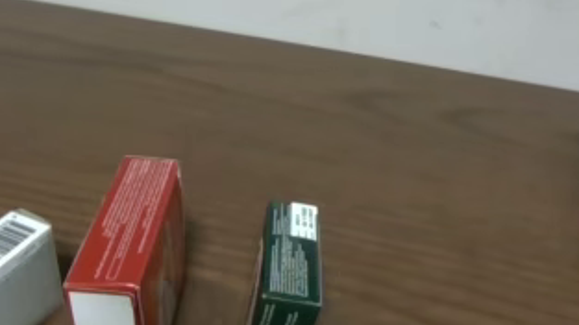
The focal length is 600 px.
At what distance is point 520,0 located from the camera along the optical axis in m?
0.54

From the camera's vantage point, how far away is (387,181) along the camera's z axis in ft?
1.39

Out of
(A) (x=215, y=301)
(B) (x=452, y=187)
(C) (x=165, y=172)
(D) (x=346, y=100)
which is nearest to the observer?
(C) (x=165, y=172)

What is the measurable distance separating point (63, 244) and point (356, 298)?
0.17 meters

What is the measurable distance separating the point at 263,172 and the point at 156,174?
144 millimetres

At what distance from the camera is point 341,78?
1.825 feet

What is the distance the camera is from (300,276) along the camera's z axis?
0.25m

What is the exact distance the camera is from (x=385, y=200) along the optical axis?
404 mm

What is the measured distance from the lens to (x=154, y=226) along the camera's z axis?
0.836 feet

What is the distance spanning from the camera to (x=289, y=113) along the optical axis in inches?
19.49

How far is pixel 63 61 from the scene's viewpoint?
538mm

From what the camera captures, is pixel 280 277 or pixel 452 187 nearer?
pixel 280 277

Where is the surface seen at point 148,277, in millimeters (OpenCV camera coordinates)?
(-54, 45, 240)

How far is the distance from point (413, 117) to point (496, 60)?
0.447 ft

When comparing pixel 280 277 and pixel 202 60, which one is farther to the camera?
pixel 202 60

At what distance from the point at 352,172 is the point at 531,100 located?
0.23 meters

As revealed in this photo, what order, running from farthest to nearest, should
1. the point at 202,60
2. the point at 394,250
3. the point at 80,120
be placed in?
the point at 202,60 > the point at 80,120 > the point at 394,250

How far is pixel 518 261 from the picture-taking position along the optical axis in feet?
1.19

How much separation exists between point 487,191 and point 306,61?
233 millimetres

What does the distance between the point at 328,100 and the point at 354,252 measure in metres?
0.19

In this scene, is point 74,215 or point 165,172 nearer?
point 165,172

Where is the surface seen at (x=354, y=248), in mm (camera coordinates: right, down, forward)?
(40, 52, 362)

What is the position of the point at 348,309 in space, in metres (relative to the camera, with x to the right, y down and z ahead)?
(0.032, 0.079, 0.320)
